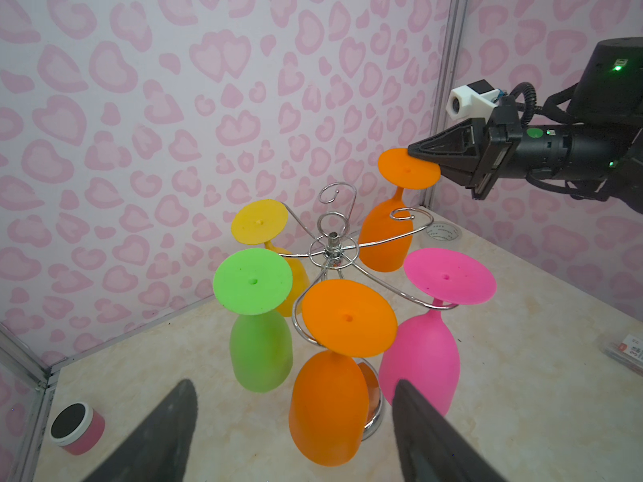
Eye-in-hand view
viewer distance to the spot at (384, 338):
20.4 centimetres
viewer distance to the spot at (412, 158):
36.1 centimetres
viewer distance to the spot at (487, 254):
76.9 centimetres
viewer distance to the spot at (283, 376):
33.2 centimetres
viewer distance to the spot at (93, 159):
46.3 centimetres
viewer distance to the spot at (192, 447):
43.9 centimetres
